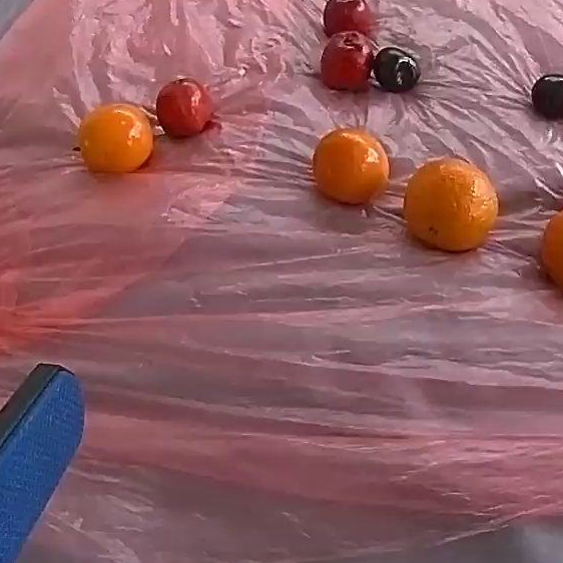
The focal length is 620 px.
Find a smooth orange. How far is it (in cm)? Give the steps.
Pixel: (451, 200)
Endpoints: (407, 183), (492, 225)
Span in pixels = √((492 − 407)² + (225 − 183)²) = 95 px
Actual span ≈ 4.3 cm
Depth = focal length × actual span / span in pixels = 620 × 4.3 / 95 = 28.1 cm
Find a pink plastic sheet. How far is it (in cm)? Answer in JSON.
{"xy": [301, 382], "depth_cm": 22.9}
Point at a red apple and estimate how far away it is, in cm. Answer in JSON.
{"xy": [183, 106], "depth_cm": 32.8}
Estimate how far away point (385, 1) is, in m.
0.434
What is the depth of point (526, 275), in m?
0.267
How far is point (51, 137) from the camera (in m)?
0.336
